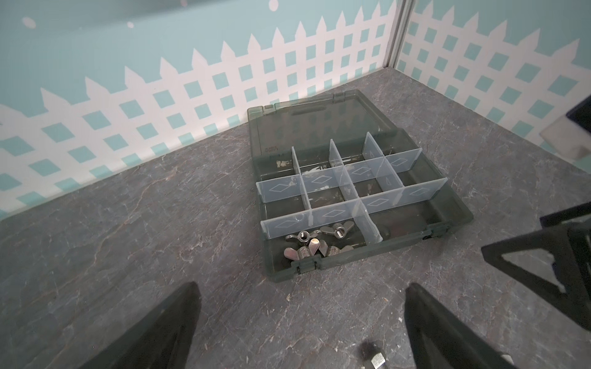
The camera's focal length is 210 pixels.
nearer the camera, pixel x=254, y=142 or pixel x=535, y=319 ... Pixel x=535, y=319
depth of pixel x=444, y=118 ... 494 millimeters
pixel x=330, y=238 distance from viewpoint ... 323 millimeters
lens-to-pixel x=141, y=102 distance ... 411 millimeters
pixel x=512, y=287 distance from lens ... 278 millimeters
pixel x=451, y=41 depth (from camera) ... 532 millimeters
